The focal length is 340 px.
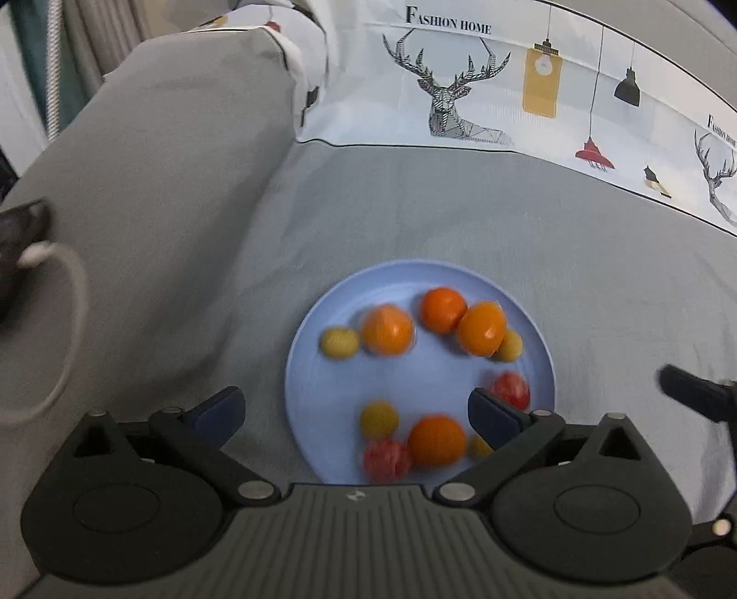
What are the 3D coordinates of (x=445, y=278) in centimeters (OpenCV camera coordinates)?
(7.1, -2.4, 27.4)

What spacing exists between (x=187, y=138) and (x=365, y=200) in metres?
0.201

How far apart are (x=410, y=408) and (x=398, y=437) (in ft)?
0.076

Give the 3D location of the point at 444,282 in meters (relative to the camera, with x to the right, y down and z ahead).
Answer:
(0.070, -0.021, 0.275)

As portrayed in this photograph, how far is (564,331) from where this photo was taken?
0.268 m

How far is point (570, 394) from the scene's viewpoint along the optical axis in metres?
0.238

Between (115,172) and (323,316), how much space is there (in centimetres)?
17.6

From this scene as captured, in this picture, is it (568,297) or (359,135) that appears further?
(359,135)

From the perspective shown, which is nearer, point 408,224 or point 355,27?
point 408,224

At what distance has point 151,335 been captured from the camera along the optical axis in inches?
6.10

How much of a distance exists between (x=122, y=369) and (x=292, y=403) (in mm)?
114

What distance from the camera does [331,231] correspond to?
0.326m

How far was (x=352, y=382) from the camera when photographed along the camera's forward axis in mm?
241

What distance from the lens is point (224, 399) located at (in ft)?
0.382

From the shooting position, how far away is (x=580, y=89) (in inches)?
14.78

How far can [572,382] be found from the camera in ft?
0.799

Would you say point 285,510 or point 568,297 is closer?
point 285,510
